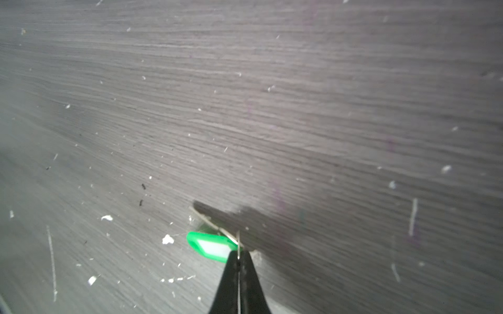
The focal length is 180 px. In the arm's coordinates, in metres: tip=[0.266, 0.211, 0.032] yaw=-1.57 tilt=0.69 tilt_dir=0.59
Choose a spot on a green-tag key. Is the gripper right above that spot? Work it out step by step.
Green-tag key: at (211, 246)
Spot straight below the gripper: (251, 245)
Offset right in the picture ~ -0.023 m
Offset up in the picture ~ 0.000 m
Picture right, in the arm's axes = (cos(yaw), sin(yaw)) = (cos(-1.57), sin(-1.57)) = (0.001, -1.000)
Picture up, in the arm's axes = (-sin(yaw), cos(yaw)) = (1.000, 0.001)
Move = offset right * picture right + offset up * picture up = -0.023 * (0.001, -1.000) + 0.000 * (1.000, 0.001) = (0.000, 0.023) m
New position = tip + move = (0.266, 0.211) + (0.000, 0.023) = (0.266, 0.234) m
Distance to move = sqrt(0.000**2 + 0.023**2) = 0.023 m
Lined up (within 0.02 m)? 0.023 >= 0.02, so no
